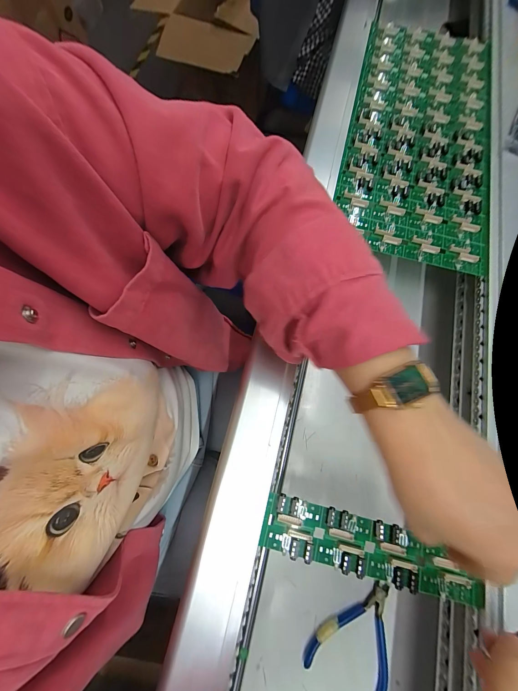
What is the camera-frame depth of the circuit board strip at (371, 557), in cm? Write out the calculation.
Opposite edges: (262, 523), (484, 585)
Actual size across the view ≈ 19.0 cm
Size in pixels = √((484 - 262)² + (585 - 523)²) = 230 px
Focal length ≈ 280 px
Distance from the camera = focal length · actual size / size in pixels = 280 · 19.0 / 230 = 23.1 cm
